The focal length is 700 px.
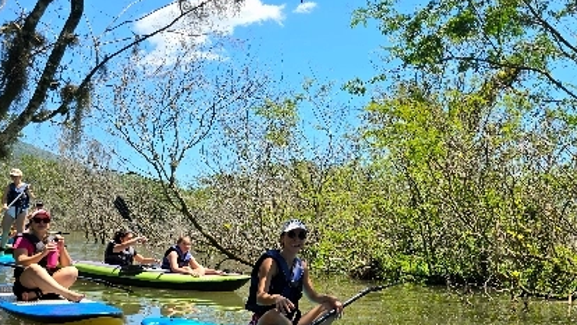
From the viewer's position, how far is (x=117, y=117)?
14.3 metres

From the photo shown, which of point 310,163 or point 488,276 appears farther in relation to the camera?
point 310,163

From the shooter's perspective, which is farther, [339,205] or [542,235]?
[339,205]

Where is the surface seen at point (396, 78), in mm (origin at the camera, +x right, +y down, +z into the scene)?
(2286, -1767, 14682)

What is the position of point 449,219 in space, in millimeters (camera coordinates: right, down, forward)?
(2801, 995, 11927)

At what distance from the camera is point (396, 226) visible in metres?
13.7

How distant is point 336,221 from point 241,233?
216cm

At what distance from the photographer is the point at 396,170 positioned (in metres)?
14.1

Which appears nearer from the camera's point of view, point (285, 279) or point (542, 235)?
point (285, 279)

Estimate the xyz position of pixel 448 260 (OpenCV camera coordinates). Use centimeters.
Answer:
(288, 177, 1236)

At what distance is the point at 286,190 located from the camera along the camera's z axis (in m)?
16.2

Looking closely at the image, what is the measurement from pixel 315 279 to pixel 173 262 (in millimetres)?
3702

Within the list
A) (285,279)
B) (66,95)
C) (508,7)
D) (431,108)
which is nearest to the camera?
(66,95)

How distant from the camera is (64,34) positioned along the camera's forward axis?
3.20m

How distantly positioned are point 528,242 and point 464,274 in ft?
8.08

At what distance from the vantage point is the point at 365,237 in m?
14.4

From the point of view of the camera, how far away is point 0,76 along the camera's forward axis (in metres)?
3.27

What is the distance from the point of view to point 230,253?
51.6 ft

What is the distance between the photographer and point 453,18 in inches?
366

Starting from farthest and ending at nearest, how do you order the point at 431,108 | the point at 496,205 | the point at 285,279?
1. the point at 431,108
2. the point at 496,205
3. the point at 285,279

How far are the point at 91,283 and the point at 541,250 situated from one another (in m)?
7.93

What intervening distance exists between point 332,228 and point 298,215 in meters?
0.81

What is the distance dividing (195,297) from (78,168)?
19.0m
